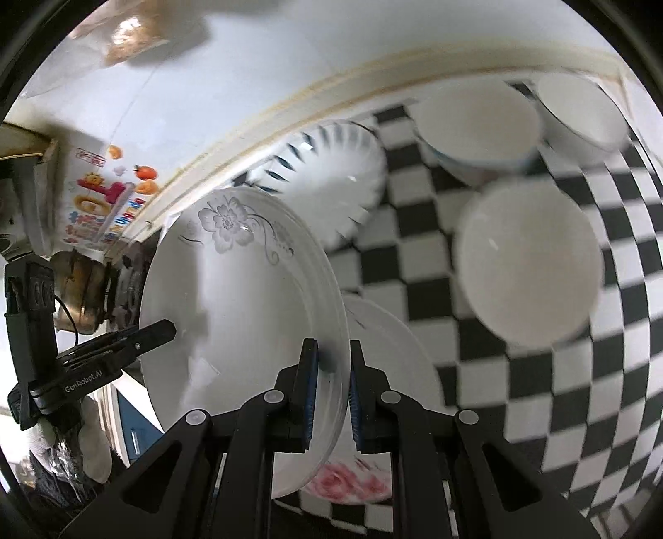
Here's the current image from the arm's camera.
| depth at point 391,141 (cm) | 25.7 |
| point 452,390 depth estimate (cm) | 18.5 |
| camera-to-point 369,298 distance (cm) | 24.1 |
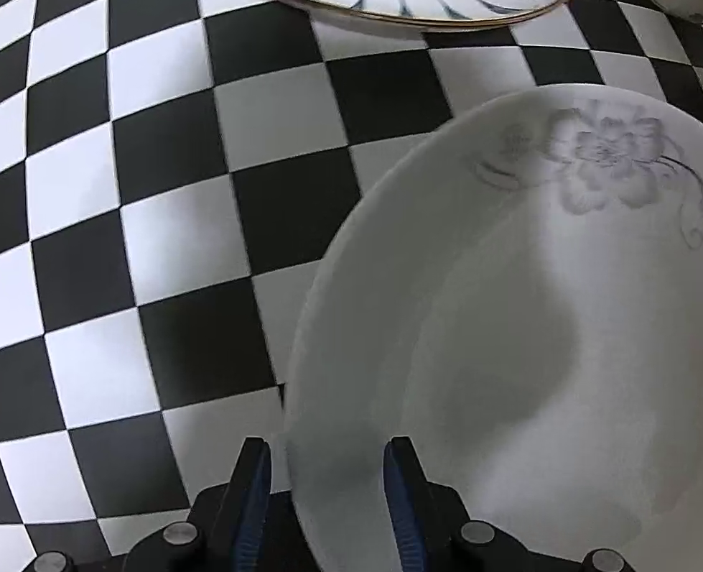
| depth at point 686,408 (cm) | 14.6 |
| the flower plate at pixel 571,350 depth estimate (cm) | 15.0 |
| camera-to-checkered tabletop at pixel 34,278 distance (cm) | 14.7 |
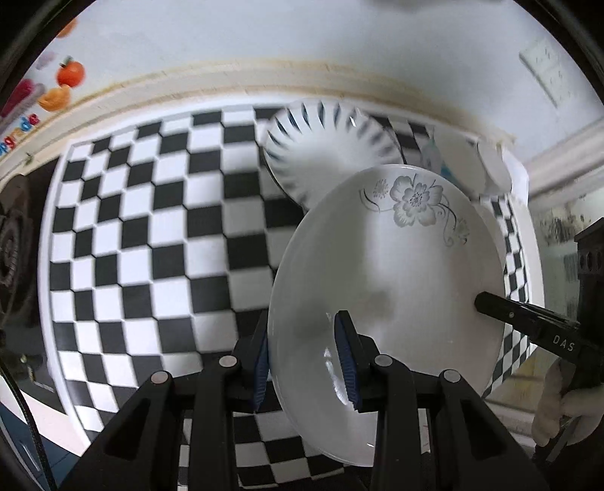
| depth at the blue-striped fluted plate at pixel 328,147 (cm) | 30.5 |
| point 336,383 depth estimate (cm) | 14.2 |
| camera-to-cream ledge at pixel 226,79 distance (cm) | 27.8 |
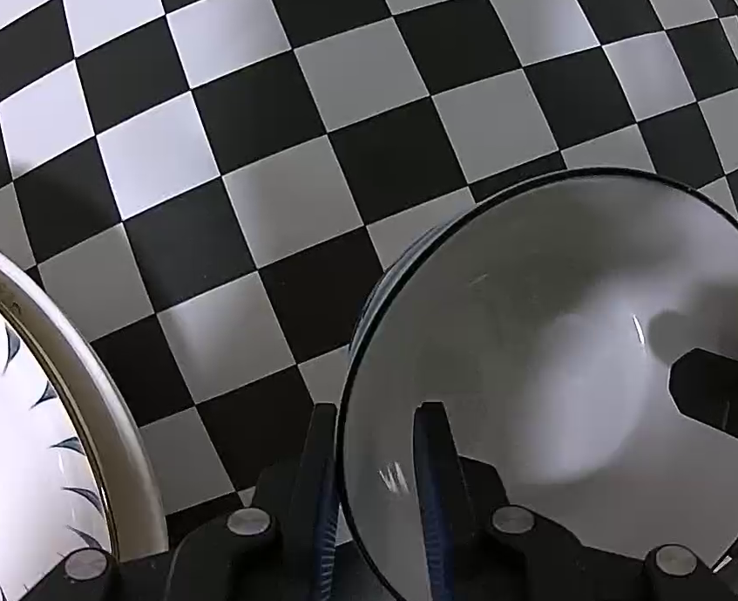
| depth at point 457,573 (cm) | 7.0 |
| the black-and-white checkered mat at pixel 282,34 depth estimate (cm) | 19.5 |
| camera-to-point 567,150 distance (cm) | 20.7 |
